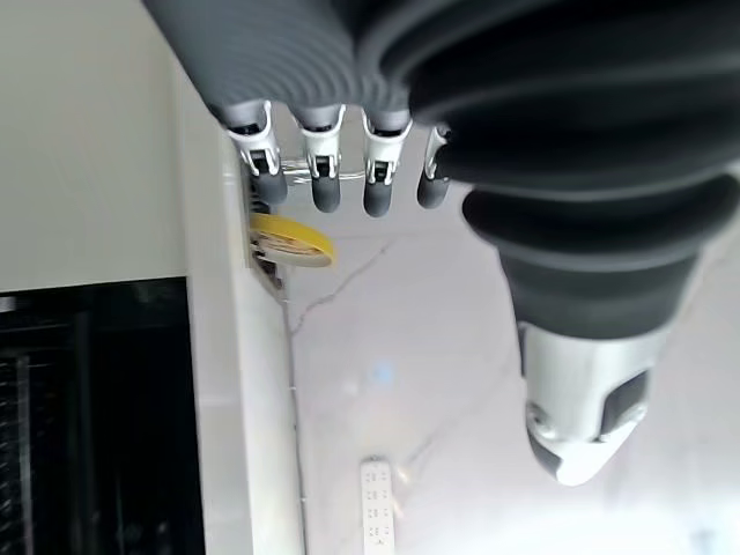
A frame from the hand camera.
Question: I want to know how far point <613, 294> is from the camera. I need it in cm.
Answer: 11.6

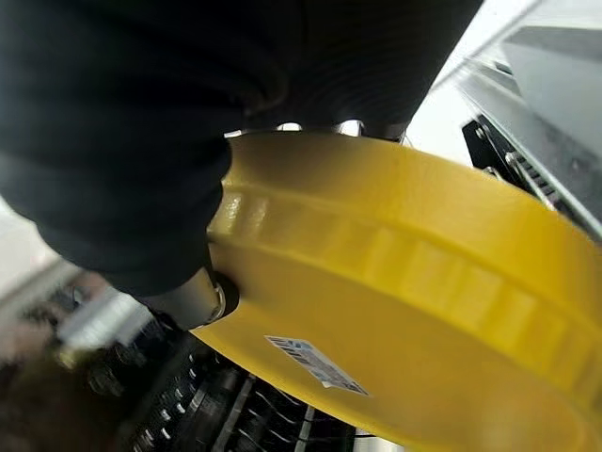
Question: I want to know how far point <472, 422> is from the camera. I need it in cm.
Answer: 12.5

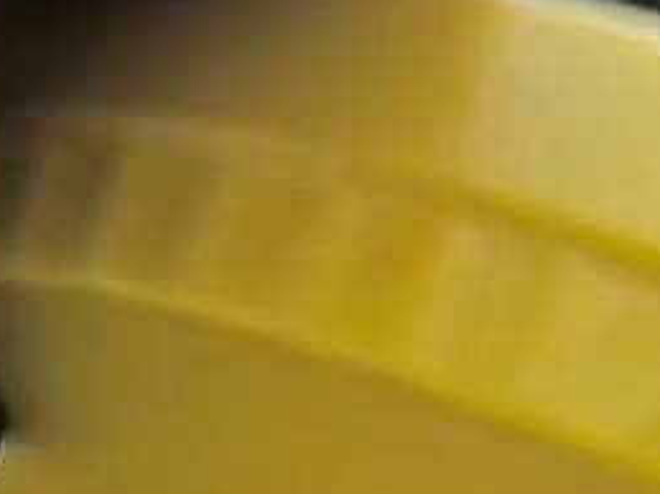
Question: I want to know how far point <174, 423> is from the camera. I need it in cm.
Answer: 9.3

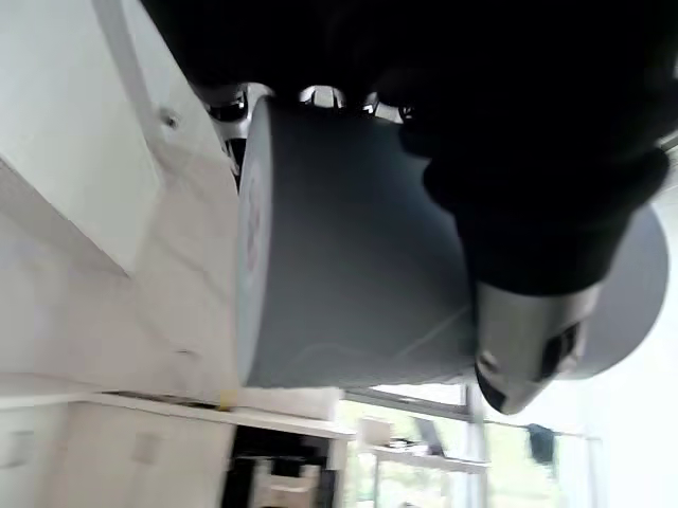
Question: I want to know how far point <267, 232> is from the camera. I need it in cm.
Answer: 6.9

